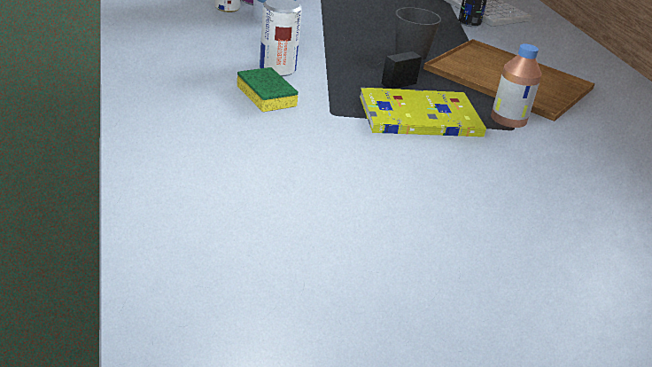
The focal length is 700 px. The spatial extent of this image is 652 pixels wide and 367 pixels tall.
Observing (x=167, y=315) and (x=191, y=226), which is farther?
(x=191, y=226)

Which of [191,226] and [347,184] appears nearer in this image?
[191,226]

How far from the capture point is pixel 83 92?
2472 millimetres

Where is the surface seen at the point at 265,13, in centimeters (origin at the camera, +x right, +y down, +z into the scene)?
(-10.2, -28.7, 119.3)

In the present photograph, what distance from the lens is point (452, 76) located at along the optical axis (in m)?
1.310

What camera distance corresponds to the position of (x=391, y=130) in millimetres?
1113

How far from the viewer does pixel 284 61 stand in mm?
1227

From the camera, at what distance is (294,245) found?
853 millimetres

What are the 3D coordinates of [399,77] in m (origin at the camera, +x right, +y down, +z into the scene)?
(0.130, -0.188, 1.246)

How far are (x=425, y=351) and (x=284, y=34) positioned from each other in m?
0.658

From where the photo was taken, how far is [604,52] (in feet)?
5.028

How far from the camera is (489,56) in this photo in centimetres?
142.8

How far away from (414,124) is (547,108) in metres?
0.293

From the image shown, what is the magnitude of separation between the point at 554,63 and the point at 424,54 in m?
0.290

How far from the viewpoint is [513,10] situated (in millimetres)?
1651

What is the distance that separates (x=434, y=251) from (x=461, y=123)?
1.081 ft
